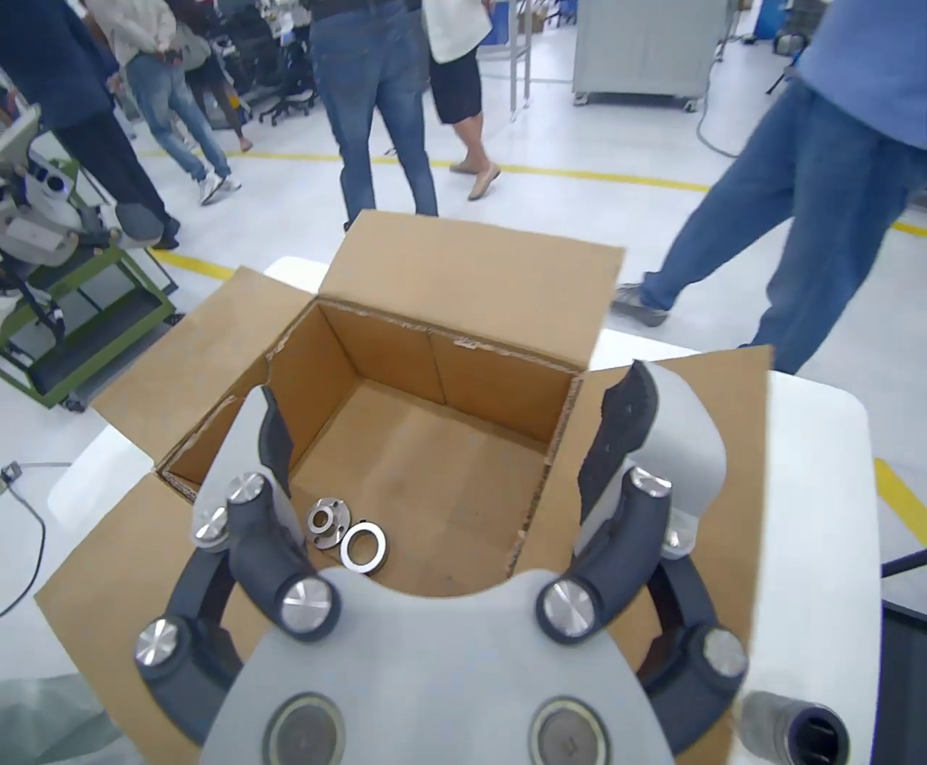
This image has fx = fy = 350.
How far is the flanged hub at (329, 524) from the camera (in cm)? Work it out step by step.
Actual size ≈ 5.5 cm
Endpoints: (329, 498), (329, 549)
Apparent size = 549 - 498 = 51 px
Distance from the camera = focal length × actual size / apparent size = 350 × 5.5 / 51 = 37.7 cm
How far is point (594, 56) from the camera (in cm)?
233.6
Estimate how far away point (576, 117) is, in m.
2.602
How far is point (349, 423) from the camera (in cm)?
46.8
